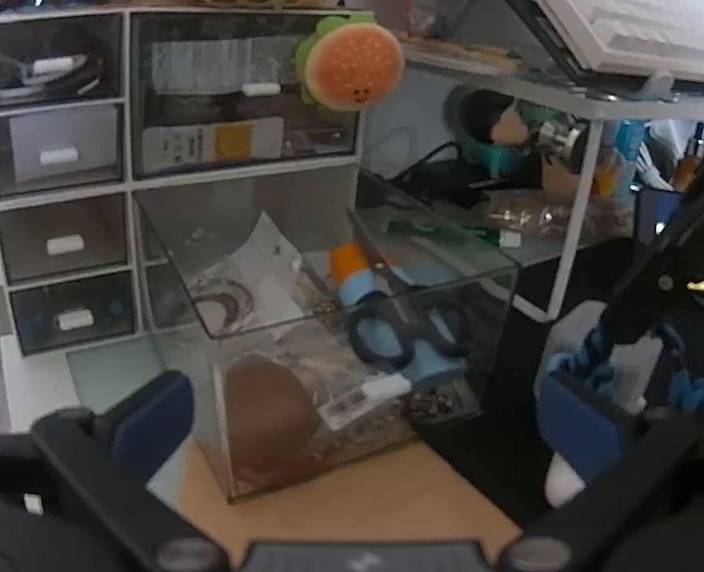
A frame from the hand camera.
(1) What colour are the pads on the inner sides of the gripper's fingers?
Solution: The pads are dark blue.
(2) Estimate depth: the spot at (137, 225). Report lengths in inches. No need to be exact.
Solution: 12
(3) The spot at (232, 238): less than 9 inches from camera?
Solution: no
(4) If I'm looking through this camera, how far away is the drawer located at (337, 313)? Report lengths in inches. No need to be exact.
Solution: 9
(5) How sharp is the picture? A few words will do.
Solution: Somewhat soft and blurry.
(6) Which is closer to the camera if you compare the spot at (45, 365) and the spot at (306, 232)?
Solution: spot at (45, 365)
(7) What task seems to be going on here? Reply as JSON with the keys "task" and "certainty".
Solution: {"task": "the open gripper is facing a clear bin of assorted items, possibly to pick something up", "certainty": "low"}
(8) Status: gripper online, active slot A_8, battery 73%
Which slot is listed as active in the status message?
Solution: The active slot is A_8.
